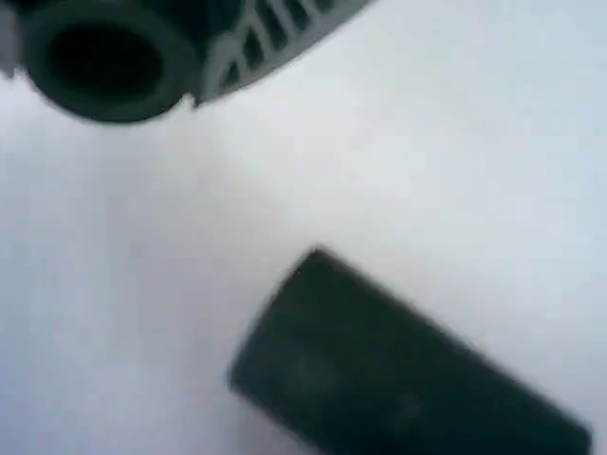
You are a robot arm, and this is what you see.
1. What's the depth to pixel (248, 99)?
0.124m
